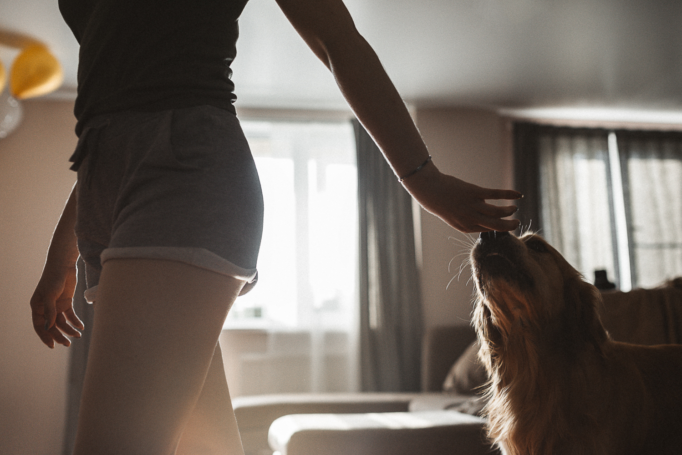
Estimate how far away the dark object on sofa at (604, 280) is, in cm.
242.8
